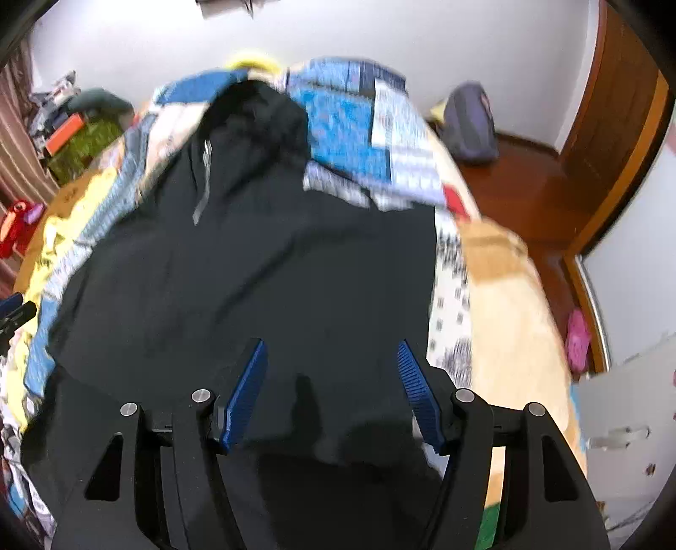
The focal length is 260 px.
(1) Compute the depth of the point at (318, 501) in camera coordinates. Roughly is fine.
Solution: Estimated at 12 cm.
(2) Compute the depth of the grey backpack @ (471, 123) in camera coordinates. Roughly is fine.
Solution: Estimated at 98 cm.
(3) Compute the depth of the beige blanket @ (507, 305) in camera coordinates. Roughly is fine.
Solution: Estimated at 22 cm.
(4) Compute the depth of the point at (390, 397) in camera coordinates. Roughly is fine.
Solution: Estimated at 17 cm.
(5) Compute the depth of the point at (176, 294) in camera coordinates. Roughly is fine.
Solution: Estimated at 21 cm.
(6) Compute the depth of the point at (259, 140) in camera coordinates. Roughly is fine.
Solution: Estimated at 29 cm.
